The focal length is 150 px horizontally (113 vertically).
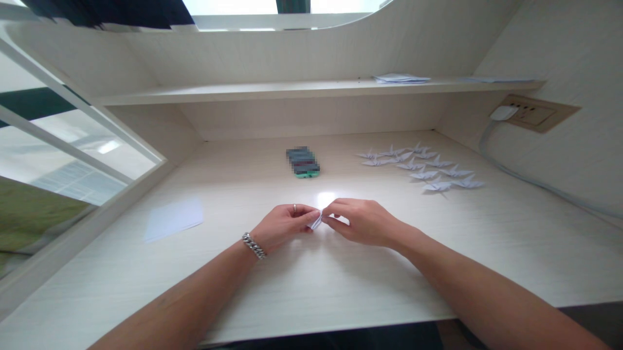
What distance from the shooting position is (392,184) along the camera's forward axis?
39.3cm

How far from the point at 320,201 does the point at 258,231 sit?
14.9 cm

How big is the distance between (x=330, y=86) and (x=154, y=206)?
1.813 feet

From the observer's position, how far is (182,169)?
0.452 meters

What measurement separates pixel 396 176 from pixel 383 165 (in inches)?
2.33

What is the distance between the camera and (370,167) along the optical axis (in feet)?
1.470

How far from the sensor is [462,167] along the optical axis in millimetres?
468

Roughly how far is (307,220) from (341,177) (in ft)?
0.681

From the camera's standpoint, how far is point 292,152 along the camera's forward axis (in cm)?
49.3

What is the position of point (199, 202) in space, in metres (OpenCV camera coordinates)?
(-0.270, 0.080, 0.350)

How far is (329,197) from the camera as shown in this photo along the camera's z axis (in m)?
0.352

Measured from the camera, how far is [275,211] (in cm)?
26.4

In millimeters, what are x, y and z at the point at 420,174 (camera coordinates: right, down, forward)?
(270, -4, 402)

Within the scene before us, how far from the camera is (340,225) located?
237 millimetres

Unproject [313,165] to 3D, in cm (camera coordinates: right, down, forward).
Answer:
(-1.2, -3.8, 43.3)

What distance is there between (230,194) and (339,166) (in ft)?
0.999

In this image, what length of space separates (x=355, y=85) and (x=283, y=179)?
362 millimetres

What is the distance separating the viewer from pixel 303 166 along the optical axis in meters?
0.428
